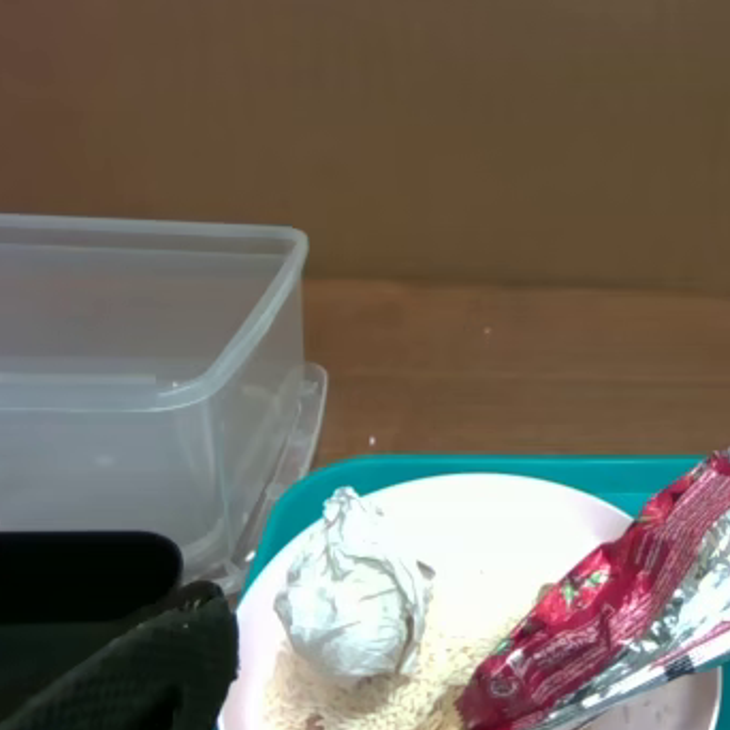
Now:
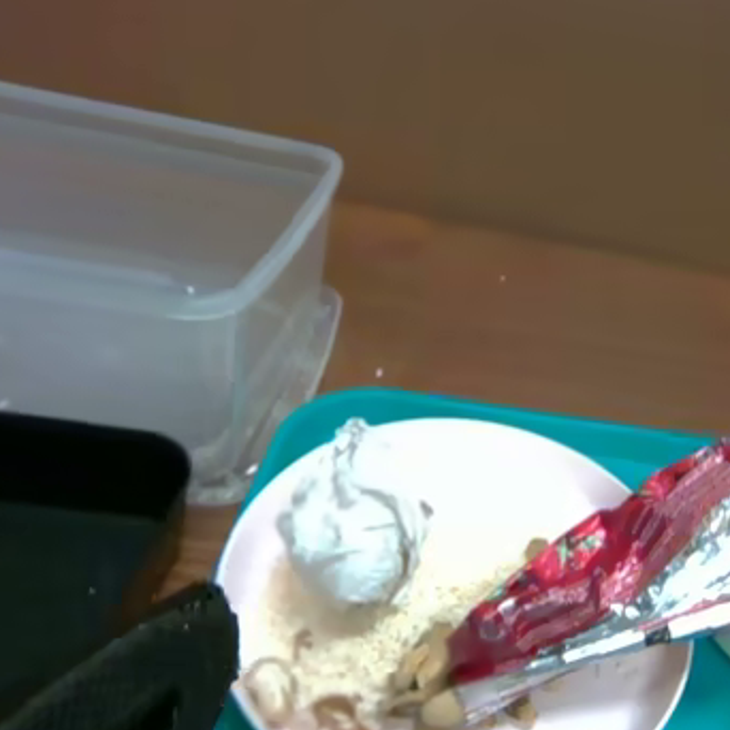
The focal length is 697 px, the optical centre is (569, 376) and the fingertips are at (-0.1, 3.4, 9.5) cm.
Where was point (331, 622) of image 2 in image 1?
[341, 701]
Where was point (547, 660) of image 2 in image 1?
[566, 709]
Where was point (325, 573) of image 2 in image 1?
[325, 649]
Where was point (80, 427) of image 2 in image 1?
[66, 538]
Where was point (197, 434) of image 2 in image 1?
[188, 528]
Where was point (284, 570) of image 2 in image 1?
[289, 654]
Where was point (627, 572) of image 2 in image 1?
[636, 604]
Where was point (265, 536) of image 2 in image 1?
[266, 622]
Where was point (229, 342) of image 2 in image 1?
[207, 430]
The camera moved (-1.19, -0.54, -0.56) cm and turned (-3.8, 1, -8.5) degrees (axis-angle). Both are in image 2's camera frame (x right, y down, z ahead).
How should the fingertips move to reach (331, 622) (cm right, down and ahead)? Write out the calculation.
Match in image 1: (341, 701)
Lens distortion: small
Without the rotation = (341, 701) rotated by (3.8, -1, 8.5) degrees = (292, 611)
Disparity in x = 292 - 331 = -39 px
Pixels from centre = 292 - 569 = -277 px
Depth = (focal length * move right - pixels from centre * move ahead) / disparity = (697 * (-1.19) - (-277) * (-0.56)) / (-39) = (-829.43 - 155.12) / (-39) = -984.55 / (-39) = 25.2 cm
Right of the camera = (x - centre x) * depth / focal length = (331 - 569) * 25.2 / 697 = -8.6 cm
Down from the camera = (y - centre y) * depth / focal length = (622 - 376) * 25.2 / 697 = 8.9 cm
Offset = (right, down, depth) - fingertips = (-8.6, 8.9, 25.2) - (-0.1, 3.4, 9.5) = (-8.5, 5.5, 15.7) cm
Between the fingers? no
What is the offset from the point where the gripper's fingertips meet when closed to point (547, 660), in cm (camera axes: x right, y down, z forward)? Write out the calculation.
Match in image 1: (566, 709)
Lens distortion: small
Without the rotation = (566, 709) rotated by (3.8, -1, 8.5) degrees = (510, 649)
Disparity in x = 510 - 547 = -37 px
Pixels from centre = 510 - 569 = -59 px
Depth = (focal length * move right - pixels from centre * move ahead) / disparity = (697 * (-1.19) - (-59) * (-0.56)) / (-37) = (-829.43 - 33.04) / (-37) = -862.47 / (-37) = 23.3 cm
Right of the camera = (x - centre x) * depth / focal length = (547 - 569) * 23.3 / 697 = -0.7 cm
Down from the camera = (y - centre y) * depth / focal length = (660 - 376) * 23.3 / 697 = 9.5 cm
Offset = (right, down, depth) - fingertips = (-0.7, 9.5, 23.3) - (-0.1, 3.4, 9.5) = (-0.6, 6.1, 13.8) cm
Between the fingers? no
